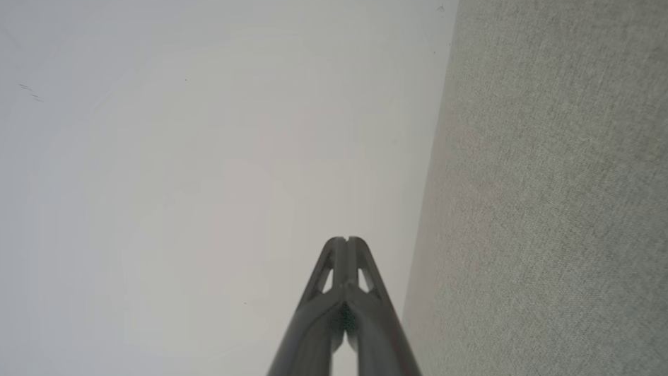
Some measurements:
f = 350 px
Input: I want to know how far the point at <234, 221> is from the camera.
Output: 606 millimeters
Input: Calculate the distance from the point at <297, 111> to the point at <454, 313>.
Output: 358 millimeters
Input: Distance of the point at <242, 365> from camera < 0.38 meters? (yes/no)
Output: no
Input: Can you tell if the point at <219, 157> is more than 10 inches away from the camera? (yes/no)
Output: yes
